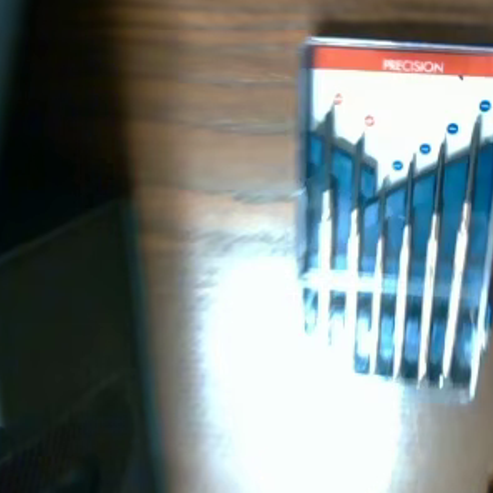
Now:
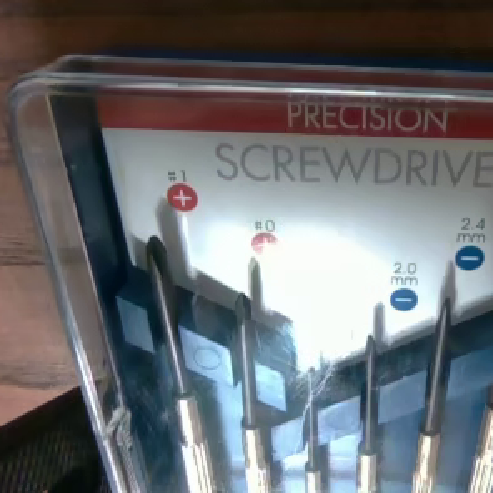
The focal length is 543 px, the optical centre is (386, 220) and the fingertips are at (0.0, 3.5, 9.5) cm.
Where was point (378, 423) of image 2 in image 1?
[413, 206]
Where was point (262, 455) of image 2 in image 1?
[356, 230]
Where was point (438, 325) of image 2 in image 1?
[435, 165]
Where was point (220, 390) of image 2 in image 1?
[342, 191]
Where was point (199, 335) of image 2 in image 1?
[338, 160]
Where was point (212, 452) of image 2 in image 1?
[334, 227]
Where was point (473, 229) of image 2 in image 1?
[454, 114]
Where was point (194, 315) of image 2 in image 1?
[336, 153]
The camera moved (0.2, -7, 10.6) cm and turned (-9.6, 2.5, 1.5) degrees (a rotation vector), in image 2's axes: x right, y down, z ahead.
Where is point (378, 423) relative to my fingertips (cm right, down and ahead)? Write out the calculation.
Match in image 1: (413, 206)
Lens distortion: small
With the camera's turn undone = (413, 206) rotated by (9.6, -2.5, -1.5) degrees = (388, 113)
Shift in y = 113 − 423 = -310 px
Pixels from centre = 113 − 220 = -107 px
Depth = (focal length × move down − pixels from centre × move ahead) ÷ shift = (543 × (-7) − (-107) × 10.6) ÷ (-310) = (-3801 − (-1134.2)) ÷ (-310) = -2666.8 ÷ (-310) = 8.6 cm
Right of the camera = (x − centre x) × depth ÷ focal length = (378 − 386) × 8.6 ÷ 543 = -0.1 cm
Down from the camera = (y − centre y) × depth ÷ focal length = (423 − 220) × 8.6 ÷ 543 = 3.2 cm
Offset = (right, down, depth) − fingertips = (-0.1, 3.2, 8.6) − (0.0, 3.5, 9.5) = (-0.1, -0.3, -0.9) cm
Between the fingers? yes
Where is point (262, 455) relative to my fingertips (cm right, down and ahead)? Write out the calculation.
Match in image 1: (356, 230)
Lens distortion: small
With the camera's turn undone = (356, 230) rotated by (9.6, -2.5, -1.5) degrees = (331, 139)
Shift in y = 139 − 455 = -316 px
Pixels from centre = 139 − 220 = -81 px
Depth = (focal length × move down − pixels from centre × move ahead) ÷ shift = (543 × (-7) − (-81) × 10.6) ÷ (-316) = (-3801 − (-858.6)) ÷ (-316) = -2942.4 ÷ (-316) = 9.3 cm
Right of the camera = (x − centre x) × depth ÷ focal length = (262 − 386) × 9.3 ÷ 543 = -2.1 cm
Down from the camera = (y − centre y) × depth ÷ focal length = (455 − 220) × 9.3 ÷ 543 = 4.0 cm
Offset = (right, down, depth) − fingertips = (-2.1, 4.0, 9.3) − (0.0, 3.5, 9.5) = (-2.1, 0.5, -0.2) cm
Between the fingers? maybe
